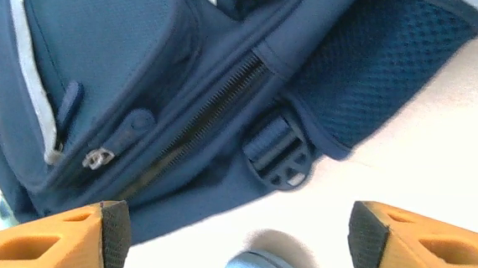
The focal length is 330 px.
1. Say how the jaws should travel, in their own frame, to arrive at the backpack at (311, 18).
(A) 3.0 centimetres to the left, then 4.2 centimetres down, then 7.4 centimetres forward
(B) 3.0 centimetres to the left, then 4.2 centimetres up, then 7.4 centimetres forward
(C) 3.0 centimetres to the right, then 4.2 centimetres up, then 7.4 centimetres forward
(D) 3.0 centimetres to the right, then 4.2 centimetres down, then 7.4 centimetres forward
C
